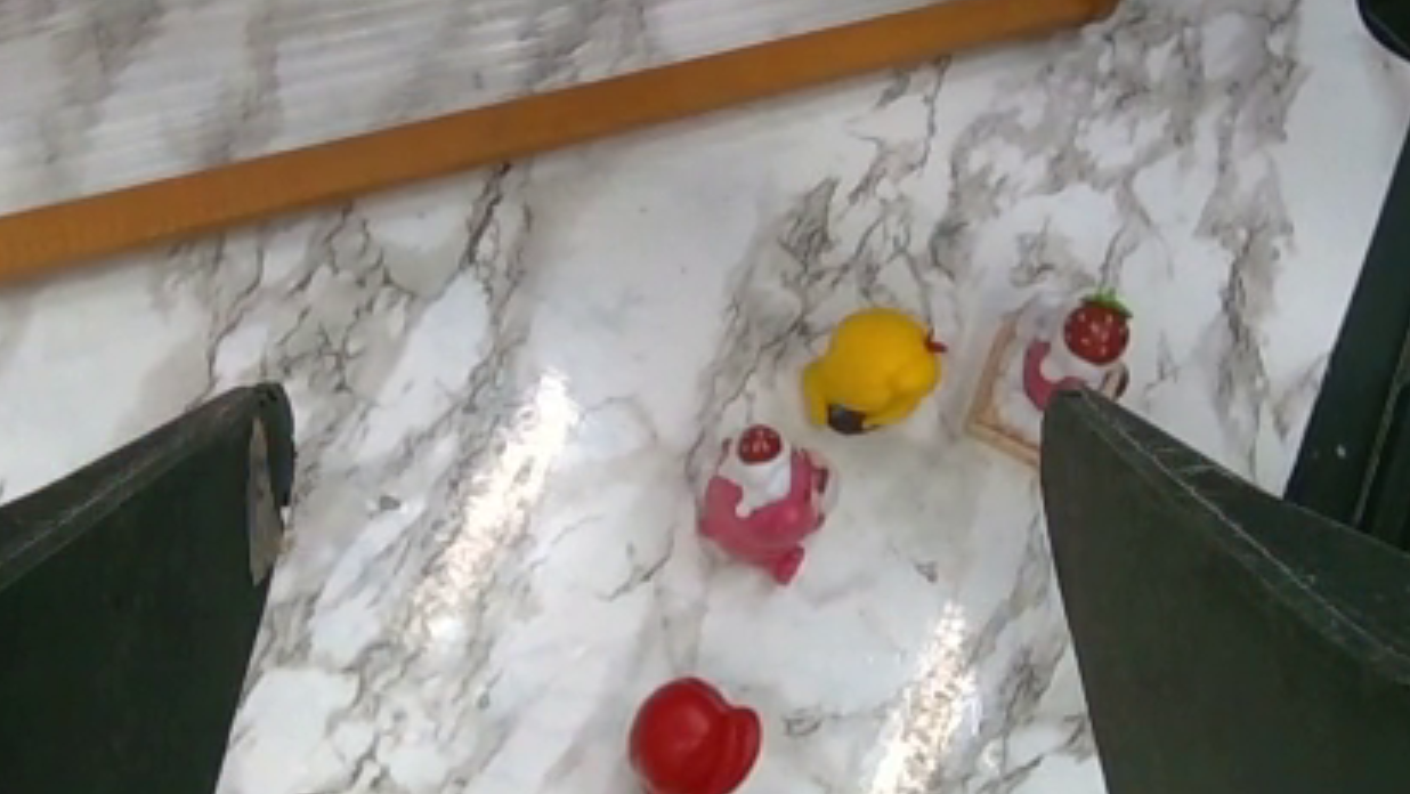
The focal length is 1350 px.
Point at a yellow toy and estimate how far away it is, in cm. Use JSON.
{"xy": [874, 378], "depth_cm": 43.7}
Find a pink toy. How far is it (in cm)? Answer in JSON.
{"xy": [768, 494], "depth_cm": 40.4}
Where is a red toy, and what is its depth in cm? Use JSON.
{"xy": [689, 751], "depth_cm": 37.6}
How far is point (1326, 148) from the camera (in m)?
0.586
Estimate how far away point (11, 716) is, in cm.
9.2
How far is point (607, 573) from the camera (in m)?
0.441
